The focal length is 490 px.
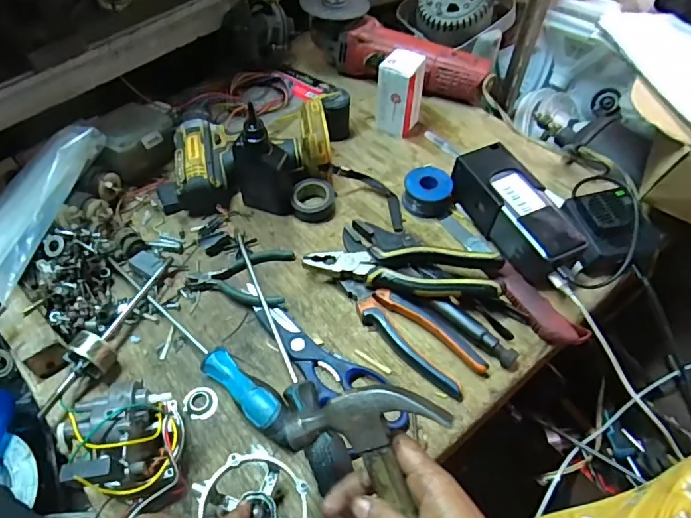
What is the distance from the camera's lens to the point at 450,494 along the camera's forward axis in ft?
1.017

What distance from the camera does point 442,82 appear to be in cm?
70.3

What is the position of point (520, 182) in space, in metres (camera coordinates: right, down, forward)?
(0.182, -0.079, 0.543)

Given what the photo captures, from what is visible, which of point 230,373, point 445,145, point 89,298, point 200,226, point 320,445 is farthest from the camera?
point 445,145

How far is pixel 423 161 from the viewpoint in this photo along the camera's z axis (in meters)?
0.643

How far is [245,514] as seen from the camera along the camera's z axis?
34.6 centimetres

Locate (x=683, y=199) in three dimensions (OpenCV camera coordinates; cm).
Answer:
(33.1, -5.7, 52.3)

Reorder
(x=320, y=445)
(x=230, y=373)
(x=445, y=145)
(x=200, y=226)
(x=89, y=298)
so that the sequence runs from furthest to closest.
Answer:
(x=445, y=145) → (x=200, y=226) → (x=89, y=298) → (x=230, y=373) → (x=320, y=445)

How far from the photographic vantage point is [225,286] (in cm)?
51.3

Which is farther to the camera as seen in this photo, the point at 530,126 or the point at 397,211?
the point at 530,126

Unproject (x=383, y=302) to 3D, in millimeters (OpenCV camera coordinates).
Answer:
(38, 45, 509)

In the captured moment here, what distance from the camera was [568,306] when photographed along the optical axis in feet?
1.676

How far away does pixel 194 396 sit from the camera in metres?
0.447

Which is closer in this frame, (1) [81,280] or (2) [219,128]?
(1) [81,280]

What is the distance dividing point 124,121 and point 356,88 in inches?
13.22

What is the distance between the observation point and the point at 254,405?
42.2 centimetres

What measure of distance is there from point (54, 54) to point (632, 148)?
711 millimetres

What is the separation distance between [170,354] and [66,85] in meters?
0.401

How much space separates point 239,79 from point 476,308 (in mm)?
470

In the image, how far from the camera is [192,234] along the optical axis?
568 millimetres

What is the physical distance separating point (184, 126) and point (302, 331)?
12.17 inches

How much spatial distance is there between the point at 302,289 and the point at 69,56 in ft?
1.401

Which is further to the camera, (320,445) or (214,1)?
(214,1)
